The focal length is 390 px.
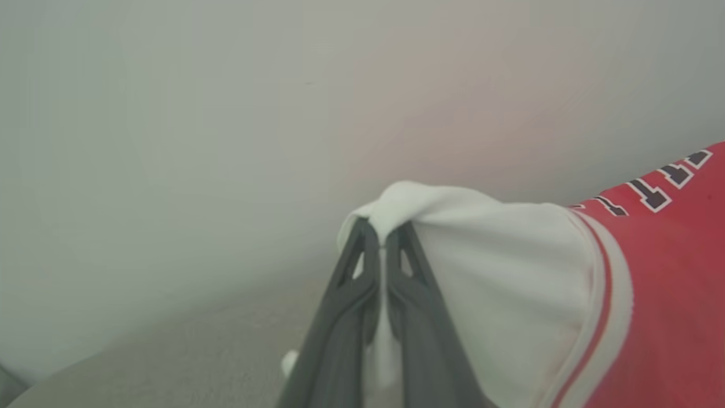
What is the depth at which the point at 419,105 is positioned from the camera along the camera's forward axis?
18.03 inches

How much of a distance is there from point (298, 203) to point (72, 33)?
0.962 feet

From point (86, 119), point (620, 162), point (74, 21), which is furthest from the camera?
point (620, 162)

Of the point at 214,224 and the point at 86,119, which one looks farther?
the point at 214,224

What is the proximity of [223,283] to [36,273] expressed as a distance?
0.801 ft

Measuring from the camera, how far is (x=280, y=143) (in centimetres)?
47.3

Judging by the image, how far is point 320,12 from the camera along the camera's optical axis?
0.402 meters

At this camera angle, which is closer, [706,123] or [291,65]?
[291,65]

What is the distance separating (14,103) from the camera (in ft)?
1.418

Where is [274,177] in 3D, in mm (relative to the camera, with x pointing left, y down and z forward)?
(109, -34, 496)

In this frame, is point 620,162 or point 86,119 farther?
point 620,162

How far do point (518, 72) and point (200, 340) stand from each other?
45.0cm

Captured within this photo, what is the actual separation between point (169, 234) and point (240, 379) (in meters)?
0.281

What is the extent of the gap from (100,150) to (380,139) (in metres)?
0.324

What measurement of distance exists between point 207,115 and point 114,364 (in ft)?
0.881

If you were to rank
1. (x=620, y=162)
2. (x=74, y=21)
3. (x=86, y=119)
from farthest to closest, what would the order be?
(x=620, y=162)
(x=86, y=119)
(x=74, y=21)

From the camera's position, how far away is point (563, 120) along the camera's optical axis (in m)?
0.477

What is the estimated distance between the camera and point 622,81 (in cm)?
45.5

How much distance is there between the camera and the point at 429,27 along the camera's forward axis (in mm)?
414

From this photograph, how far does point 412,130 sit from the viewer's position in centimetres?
47.3

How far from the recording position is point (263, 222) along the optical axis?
1.733 ft

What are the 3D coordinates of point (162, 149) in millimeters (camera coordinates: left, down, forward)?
(232, -64, 470)

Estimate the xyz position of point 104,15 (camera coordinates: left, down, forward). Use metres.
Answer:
(0.256, -0.188, 0.394)
